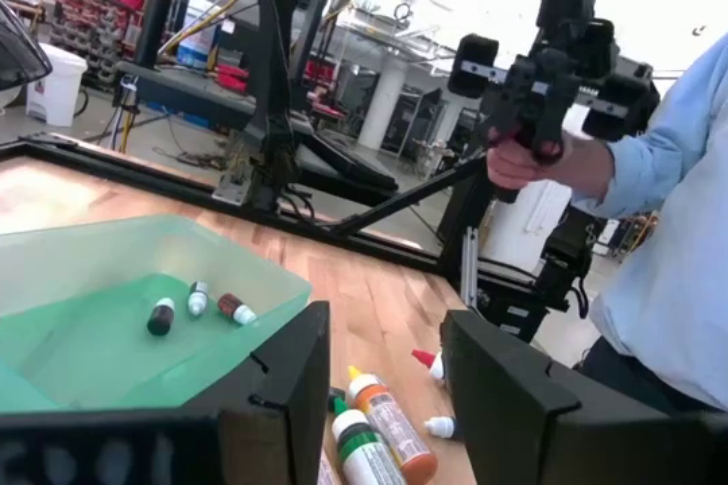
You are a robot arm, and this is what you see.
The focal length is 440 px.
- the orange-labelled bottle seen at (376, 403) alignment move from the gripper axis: 0.8 cm right, 16.7 cm down
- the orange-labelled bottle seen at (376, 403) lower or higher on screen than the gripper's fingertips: lower
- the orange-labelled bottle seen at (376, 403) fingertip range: 23.9 cm
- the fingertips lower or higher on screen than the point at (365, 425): higher
